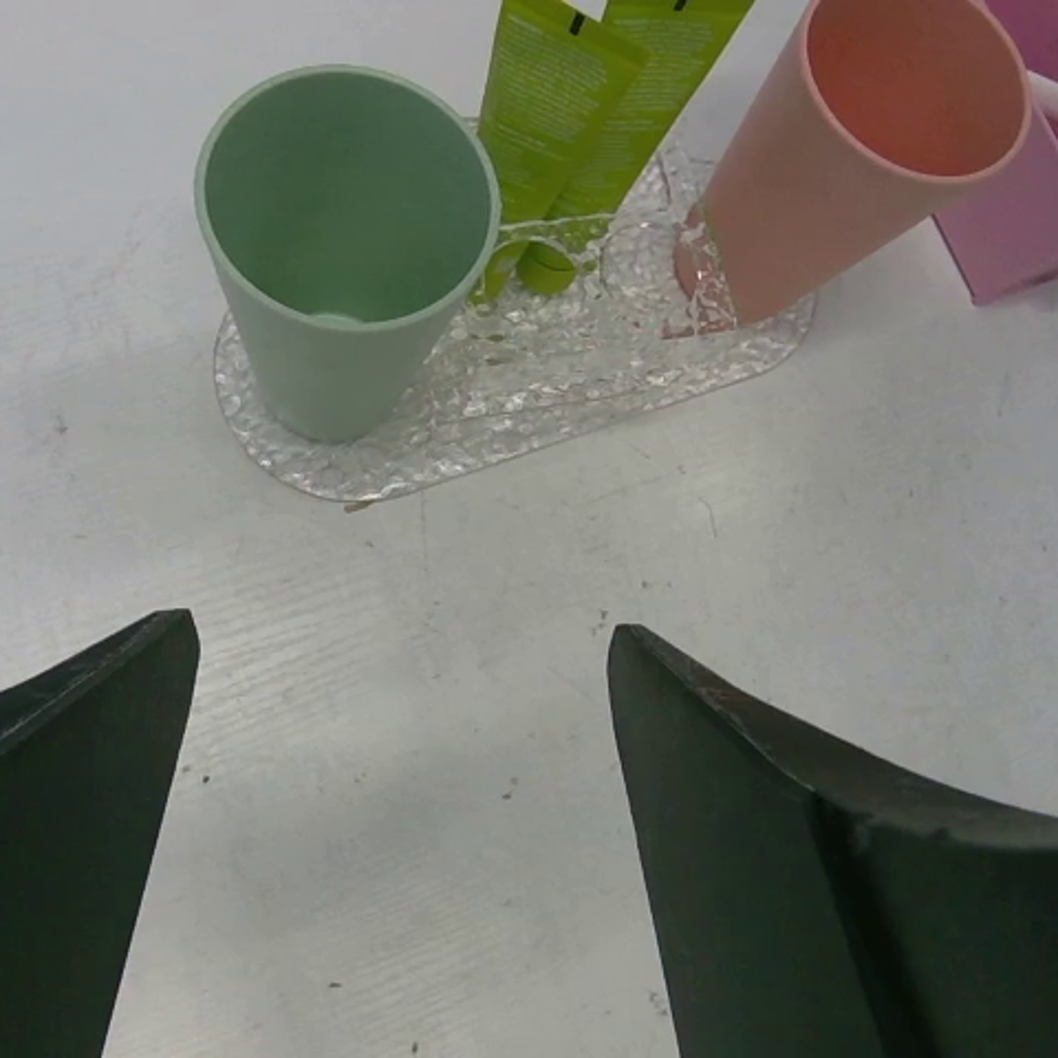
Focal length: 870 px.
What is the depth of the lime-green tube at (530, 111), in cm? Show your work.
Physical size ≈ 3.9 cm
Endpoints: (488, 86), (592, 147)
Size in pixels = √((592 - 488)² + (147 - 86)²) = 121 px
Distance = focal length · physical size / size in pixels = 870 · 3.9 / 121 = 28.0 cm
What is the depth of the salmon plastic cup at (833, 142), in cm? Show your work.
Physical size ≈ 7.8 cm
Endpoints: (780, 57), (894, 238)
Size in pixels = √((894 - 780)² + (238 - 57)²) = 214 px
Distance = focal length · physical size / size in pixels = 870 · 7.8 / 214 = 31.7 cm
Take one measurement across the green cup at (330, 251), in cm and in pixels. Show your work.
Physical size ≈ 8.5 cm
Endpoints: (225, 290), (497, 191)
Size in pixels = √((497 - 225)² + (290 - 191)²) = 289 px
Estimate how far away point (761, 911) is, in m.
0.080
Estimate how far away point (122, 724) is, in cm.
11.7
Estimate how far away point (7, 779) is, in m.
0.086
